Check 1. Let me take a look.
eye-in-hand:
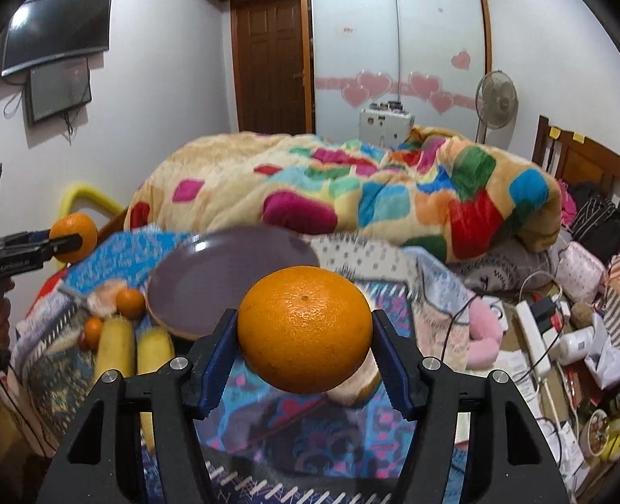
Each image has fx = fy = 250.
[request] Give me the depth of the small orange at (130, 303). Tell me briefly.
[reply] The small orange at (130, 303) sits 212 mm from the camera.
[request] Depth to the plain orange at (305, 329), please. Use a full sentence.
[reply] Relative to the camera, the plain orange at (305, 329) sits at a depth of 91 mm.
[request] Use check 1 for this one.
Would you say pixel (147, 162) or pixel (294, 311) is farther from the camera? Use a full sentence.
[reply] Of pixel (147, 162) and pixel (294, 311), the one farther from the camera is pixel (147, 162).
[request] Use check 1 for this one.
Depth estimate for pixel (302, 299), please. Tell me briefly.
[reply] The camera sees pixel (302, 299) at a depth of 99 mm.
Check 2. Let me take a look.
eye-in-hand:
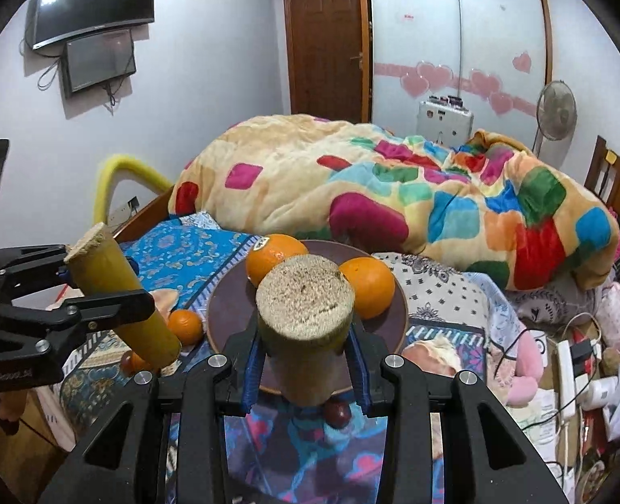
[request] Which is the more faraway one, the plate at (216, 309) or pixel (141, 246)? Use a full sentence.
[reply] Between the plate at (216, 309) and pixel (141, 246), the more distant from the lens is pixel (141, 246).
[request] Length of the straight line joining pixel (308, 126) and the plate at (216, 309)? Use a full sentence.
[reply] The actual distance between pixel (308, 126) and the plate at (216, 309) is close to 832 mm.
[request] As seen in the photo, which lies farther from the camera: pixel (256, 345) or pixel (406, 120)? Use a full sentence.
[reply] Of the two, pixel (256, 345) and pixel (406, 120), the farther is pixel (406, 120).
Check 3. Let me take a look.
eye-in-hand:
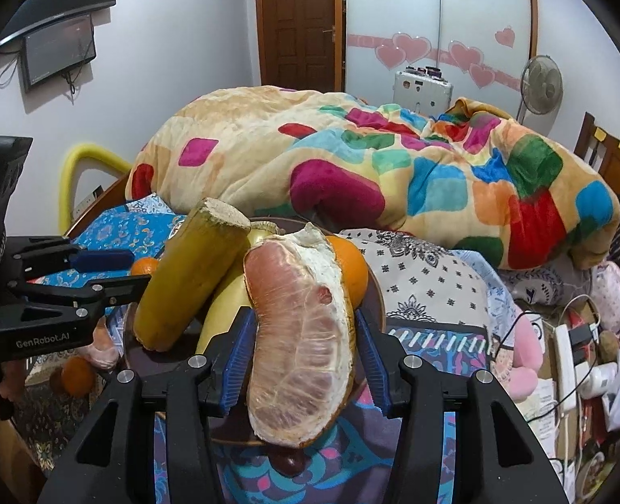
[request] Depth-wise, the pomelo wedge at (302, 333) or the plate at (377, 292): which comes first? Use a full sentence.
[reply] Of the pomelo wedge at (302, 333) and the plate at (377, 292), the lower depth value goes to the pomelo wedge.
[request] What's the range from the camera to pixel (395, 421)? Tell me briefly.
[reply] In camera coordinates, pixel (395, 421) has a depth of 124 mm.
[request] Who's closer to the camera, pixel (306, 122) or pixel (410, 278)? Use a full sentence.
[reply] The nearer to the camera, of pixel (306, 122) and pixel (410, 278), is pixel (410, 278).
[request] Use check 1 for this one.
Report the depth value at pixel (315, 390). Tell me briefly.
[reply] The z-distance from the camera to pixel (315, 390) is 92 mm.
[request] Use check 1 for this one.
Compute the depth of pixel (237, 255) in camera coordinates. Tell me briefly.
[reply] Pixel (237, 255) lies at roughly 308 mm from the camera.
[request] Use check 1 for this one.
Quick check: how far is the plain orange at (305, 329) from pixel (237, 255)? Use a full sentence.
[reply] Going straight from the plain orange at (305, 329) to pixel (237, 255) covers 236 mm.
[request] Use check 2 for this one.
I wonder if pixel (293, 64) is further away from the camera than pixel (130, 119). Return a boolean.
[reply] True
